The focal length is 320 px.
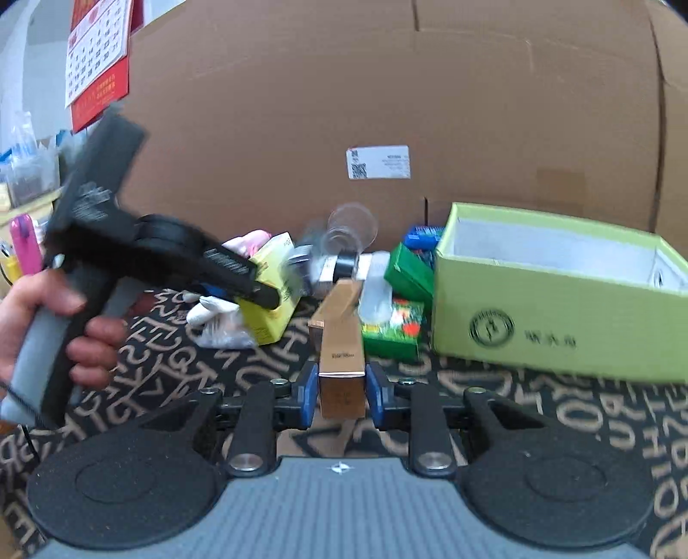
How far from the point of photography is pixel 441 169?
1.171 ft

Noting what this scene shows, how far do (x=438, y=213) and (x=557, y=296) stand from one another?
22.3 cm

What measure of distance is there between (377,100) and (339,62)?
7.1 cm

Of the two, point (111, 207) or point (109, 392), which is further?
point (109, 392)

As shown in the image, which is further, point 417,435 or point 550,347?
point 550,347

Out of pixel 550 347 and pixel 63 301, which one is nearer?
pixel 63 301

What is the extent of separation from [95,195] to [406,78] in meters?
0.345

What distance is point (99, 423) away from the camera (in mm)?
190

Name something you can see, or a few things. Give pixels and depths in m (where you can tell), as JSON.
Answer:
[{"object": "open light-green box", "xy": [554, 293], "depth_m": 0.188}, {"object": "long copper-brown box", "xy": [339, 339]}, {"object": "red calendar", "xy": [99, 59]}]

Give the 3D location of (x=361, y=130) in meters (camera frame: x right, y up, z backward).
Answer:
(0.029, 0.201, -0.365)

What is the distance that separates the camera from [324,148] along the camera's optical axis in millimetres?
392

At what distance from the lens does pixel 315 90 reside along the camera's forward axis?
356 mm

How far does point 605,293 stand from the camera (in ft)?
0.552

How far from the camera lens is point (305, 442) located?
0.189 meters

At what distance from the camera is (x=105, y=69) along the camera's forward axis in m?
0.435

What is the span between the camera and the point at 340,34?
305 millimetres

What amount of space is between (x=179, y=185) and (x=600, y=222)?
0.667m

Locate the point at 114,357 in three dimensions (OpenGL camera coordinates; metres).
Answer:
(-0.132, -0.039, -0.153)
